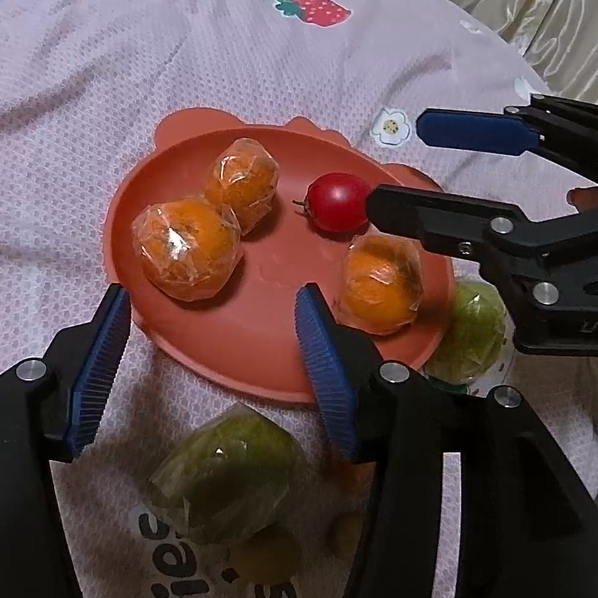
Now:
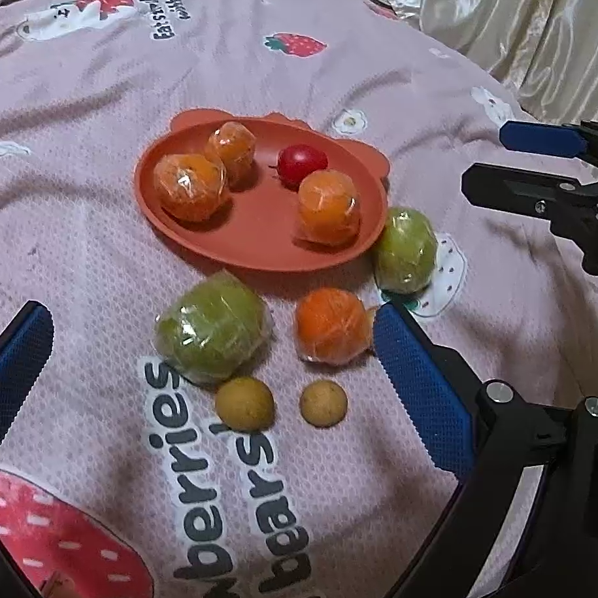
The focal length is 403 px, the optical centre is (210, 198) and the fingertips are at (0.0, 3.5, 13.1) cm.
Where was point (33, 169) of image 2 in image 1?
out of view
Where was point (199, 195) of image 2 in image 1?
[202, 275]
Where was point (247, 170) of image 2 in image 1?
[266, 213]
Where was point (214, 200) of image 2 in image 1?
[223, 276]
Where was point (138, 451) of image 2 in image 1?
out of view
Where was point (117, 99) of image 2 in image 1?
[80, 93]
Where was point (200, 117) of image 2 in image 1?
[197, 124]
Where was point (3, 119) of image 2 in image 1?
out of view
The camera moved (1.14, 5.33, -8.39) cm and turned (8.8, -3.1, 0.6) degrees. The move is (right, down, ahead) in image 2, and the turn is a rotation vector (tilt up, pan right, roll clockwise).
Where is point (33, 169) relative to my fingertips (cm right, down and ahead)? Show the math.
Match in image 1: out of view, so can't triangulate
Depth by eye ≈ 23.6 cm
Right of the camera ≈ -11.1 cm
Down from the camera ≈ -1.8 cm
Offset = (right, down, depth) - fingertips = (-11.1, -1.8, 23.6) - (0.0, 3.5, 13.1) = (-11.1, -5.3, 10.5) cm
Between the fingers? no
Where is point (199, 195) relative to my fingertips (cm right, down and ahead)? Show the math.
Match in image 1: (202, 275)
Lens distortion: small
With the camera's turn undone = (202, 275) rotated by (-8.8, 3.1, -0.6) degrees = (225, 342)
Disparity in y = 342 - 195 = 147 px
Pixels from centre = 342 - 198 = 144 px
Depth = (focal length × move down - pixels from centre × move ahead) / disparity = (403 × 5.33 - 144 × (-8.39)) / 147 = (2147.99 - (-1208.16)) / 147 = 3356.15 / 147 = 22.8 cm
Right of the camera = (x - centre x) × depth / focal length = (199 - 210) × 22.8 / 403 = -0.6 cm
Down from the camera = (y - centre y) × depth / focal length = (195 - 198) × 22.8 / 403 = -0.2 cm
Offset = (right, down, depth) - fingertips = (-0.6, -0.2, 22.8) - (0.0, 3.5, 13.1) = (-0.6, -3.7, 9.7) cm
Between the fingers? no
